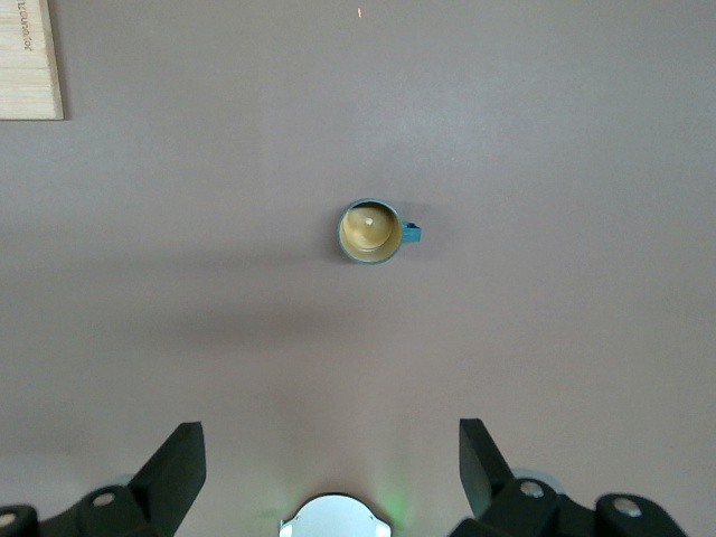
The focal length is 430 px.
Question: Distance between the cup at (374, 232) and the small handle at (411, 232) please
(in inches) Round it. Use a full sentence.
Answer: Taking depth into account, the cup at (374, 232) and the small handle at (411, 232) are 2 inches apart.

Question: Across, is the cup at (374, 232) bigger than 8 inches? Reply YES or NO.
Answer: NO

